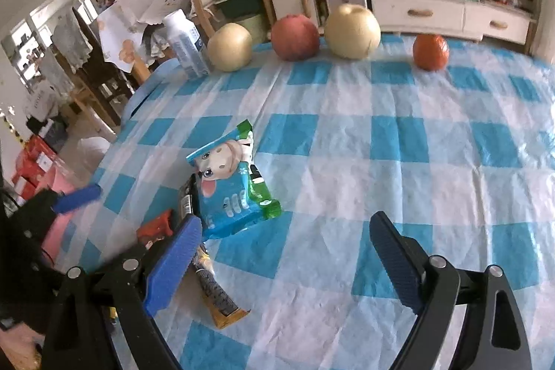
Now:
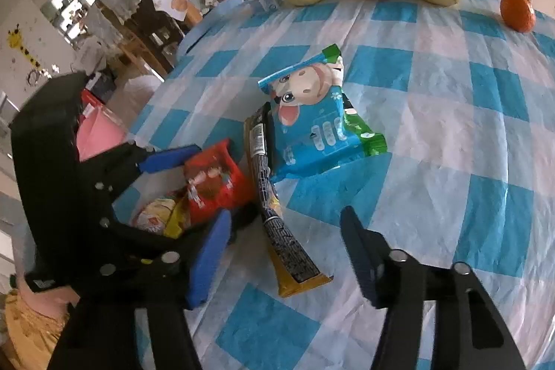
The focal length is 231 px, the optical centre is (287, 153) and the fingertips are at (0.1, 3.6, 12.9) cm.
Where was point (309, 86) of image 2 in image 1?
[224, 162]
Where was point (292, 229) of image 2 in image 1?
[217, 276]
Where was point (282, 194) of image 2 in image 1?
[211, 250]
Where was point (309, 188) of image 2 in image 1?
[230, 245]
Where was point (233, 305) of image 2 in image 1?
[185, 338]
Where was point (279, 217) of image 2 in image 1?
[206, 269]
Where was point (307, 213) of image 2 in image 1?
[230, 264]
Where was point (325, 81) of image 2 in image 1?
[235, 158]
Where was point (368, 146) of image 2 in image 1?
[266, 211]
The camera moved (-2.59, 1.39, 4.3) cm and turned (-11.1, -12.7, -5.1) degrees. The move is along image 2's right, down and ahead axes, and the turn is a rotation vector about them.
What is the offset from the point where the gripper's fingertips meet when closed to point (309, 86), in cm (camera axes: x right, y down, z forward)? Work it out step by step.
Match in image 1: (224, 162)
Lens distortion: too large to triangulate
Depth ≈ 16.0 cm
Right of the camera ≈ 1.6 cm
Down from the camera ≈ -4.8 cm
Offset = (right, down, depth) - fingertips = (1.6, -4.8, 16.0) - (0.1, 3.6, 12.9) = (1.5, -8.4, 3.1) cm
Between the fingers? no
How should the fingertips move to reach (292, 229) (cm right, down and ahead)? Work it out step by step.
Match in image 1: (217, 276)
Lens distortion: too large to triangulate
Depth ≈ 14.0 cm
Right of the camera ≈ 0.3 cm
Down from the camera ≈ 4.8 cm
Offset = (right, down, depth) - fingertips = (0.3, 4.8, 14.0) - (0.1, 3.6, 12.9) = (0.2, 1.2, 1.1) cm
Between the fingers? maybe
